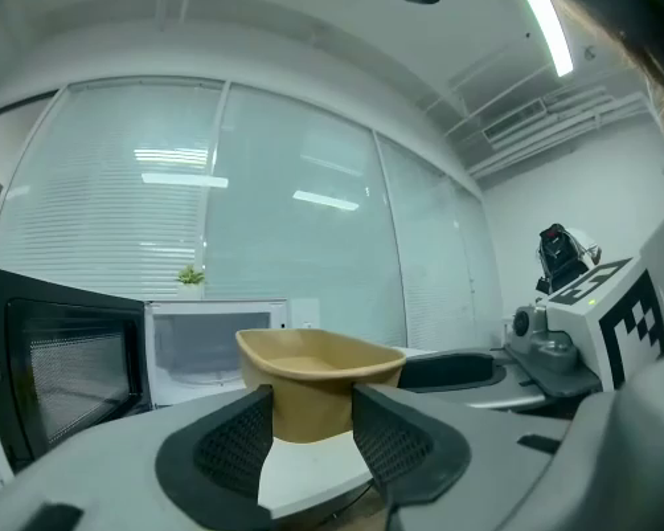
more distant of the spot at (123, 236) / the spot at (287, 107) = The spot at (287, 107)
dist the spot at (123, 236) to the spot at (378, 289) = 120.5 cm
camera depth of the spot at (158, 383) = 29.2 cm
